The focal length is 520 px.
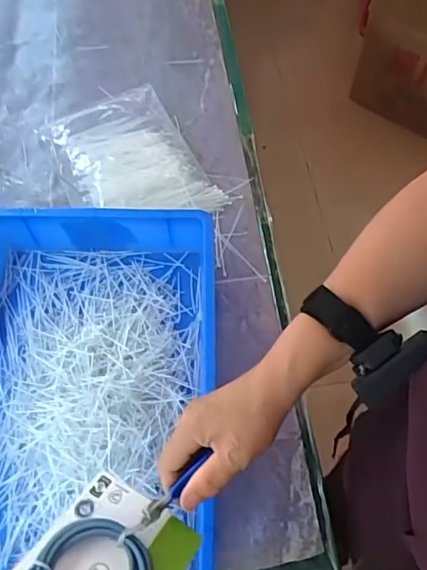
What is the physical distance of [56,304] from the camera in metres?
0.642

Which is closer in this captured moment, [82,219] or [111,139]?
[82,219]

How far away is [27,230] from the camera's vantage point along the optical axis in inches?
25.77

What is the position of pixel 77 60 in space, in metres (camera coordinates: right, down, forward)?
(-0.227, -0.374, 0.877)

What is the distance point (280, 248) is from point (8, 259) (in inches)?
56.93

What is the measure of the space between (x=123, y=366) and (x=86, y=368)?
4.1 cm

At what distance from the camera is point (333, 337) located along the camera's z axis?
38.0cm

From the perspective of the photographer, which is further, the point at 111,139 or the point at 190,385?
the point at 111,139

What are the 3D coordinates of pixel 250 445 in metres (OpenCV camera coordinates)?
(0.027, 0.116, 0.371)

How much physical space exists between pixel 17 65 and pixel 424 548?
0.885 metres

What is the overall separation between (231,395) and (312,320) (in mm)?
84

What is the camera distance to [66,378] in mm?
569

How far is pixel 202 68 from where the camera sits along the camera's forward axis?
86.9 cm

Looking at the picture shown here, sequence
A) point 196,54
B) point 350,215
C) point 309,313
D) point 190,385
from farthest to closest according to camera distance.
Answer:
point 350,215
point 196,54
point 190,385
point 309,313

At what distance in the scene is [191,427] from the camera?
39.1cm

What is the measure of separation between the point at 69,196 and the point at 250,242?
0.260 metres

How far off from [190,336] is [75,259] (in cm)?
18.6

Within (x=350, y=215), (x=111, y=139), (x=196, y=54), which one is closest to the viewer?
(x=111, y=139)

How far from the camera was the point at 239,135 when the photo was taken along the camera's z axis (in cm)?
78.3

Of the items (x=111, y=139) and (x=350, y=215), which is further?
(x=350, y=215)

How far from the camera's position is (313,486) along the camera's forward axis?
55.3cm

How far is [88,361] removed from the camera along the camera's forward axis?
22.77 inches

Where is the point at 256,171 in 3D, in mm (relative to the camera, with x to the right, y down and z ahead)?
(64, -167, 767)
